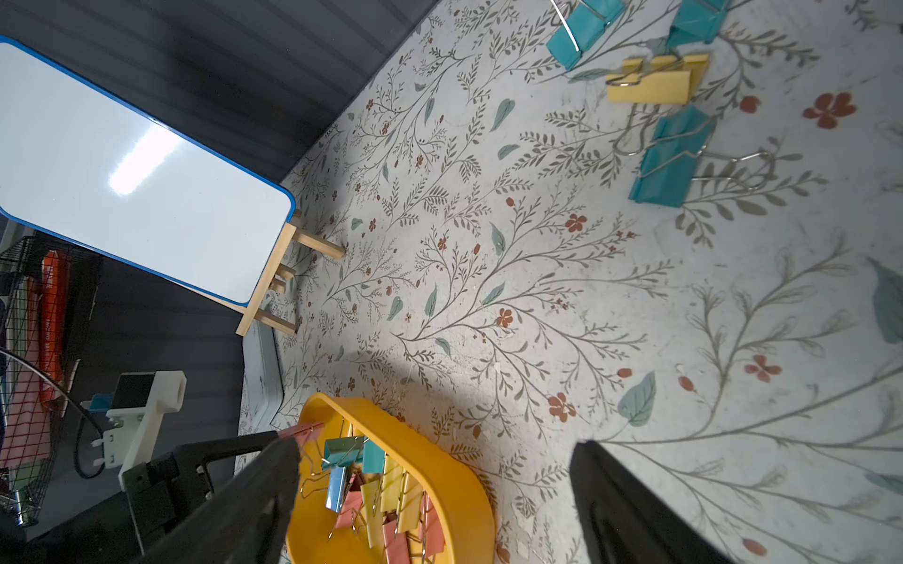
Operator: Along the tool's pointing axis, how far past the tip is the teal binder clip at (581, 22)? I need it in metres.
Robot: That'd be 0.238 m.
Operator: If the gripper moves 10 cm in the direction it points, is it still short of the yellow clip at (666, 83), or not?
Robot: Yes.
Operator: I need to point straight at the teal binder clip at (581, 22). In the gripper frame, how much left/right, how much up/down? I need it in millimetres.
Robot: Move 109 mm right and 143 mm up.
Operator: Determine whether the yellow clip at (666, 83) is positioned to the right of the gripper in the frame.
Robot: Yes.
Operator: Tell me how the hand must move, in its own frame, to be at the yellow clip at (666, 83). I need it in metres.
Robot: Move the gripper 0.141 m right, 0.100 m up and 0.164 m forward.
